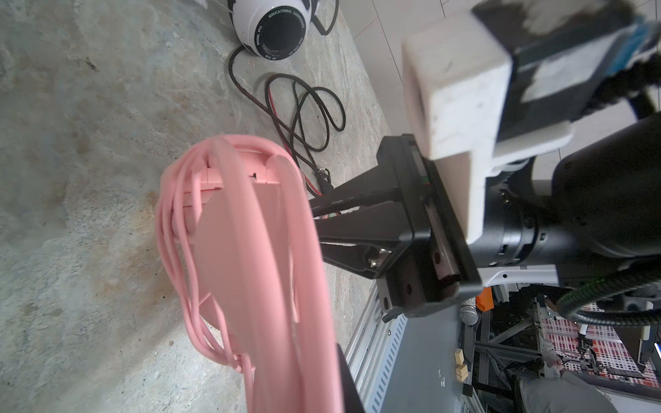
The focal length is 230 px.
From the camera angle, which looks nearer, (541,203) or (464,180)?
(464,180)

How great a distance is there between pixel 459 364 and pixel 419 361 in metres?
0.247

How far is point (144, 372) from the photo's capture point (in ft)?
0.633

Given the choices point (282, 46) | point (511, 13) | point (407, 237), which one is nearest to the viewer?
point (511, 13)

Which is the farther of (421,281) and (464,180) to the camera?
(421,281)

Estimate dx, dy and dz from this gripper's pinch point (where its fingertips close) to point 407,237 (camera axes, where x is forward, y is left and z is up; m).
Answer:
(0.024, -0.046, 0.042)

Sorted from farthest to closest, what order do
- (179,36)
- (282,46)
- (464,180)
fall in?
(282,46), (179,36), (464,180)

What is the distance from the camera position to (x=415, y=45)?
0.230 ft

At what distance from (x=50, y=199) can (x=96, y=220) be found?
29mm

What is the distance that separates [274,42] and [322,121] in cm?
14.3

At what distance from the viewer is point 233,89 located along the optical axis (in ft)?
0.964

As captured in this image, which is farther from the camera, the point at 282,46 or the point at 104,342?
the point at 282,46

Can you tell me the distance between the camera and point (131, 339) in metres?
0.190

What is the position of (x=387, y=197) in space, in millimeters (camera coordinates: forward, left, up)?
(137, -41, 12)

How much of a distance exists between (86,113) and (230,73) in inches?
5.96

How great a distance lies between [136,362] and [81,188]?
13.9 centimetres

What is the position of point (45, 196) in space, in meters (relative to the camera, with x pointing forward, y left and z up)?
(0.169, 0.200, 0.017)

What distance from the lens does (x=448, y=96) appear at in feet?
0.198

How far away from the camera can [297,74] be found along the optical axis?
0.382 meters

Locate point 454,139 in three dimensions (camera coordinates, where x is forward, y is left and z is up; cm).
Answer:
(7.2, -4.2, 2.3)

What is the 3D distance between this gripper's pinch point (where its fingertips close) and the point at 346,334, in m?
0.310

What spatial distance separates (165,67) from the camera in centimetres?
24.0

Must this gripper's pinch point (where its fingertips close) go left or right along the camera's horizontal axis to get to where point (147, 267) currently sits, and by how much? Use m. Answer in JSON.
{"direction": "left", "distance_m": 0.151}

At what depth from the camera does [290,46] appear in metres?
0.303

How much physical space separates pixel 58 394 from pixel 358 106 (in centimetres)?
55.8

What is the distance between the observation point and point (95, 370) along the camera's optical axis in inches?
6.83

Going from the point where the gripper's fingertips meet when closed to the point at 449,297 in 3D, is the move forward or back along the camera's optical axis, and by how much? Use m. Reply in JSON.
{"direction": "forward", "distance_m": 0.022}
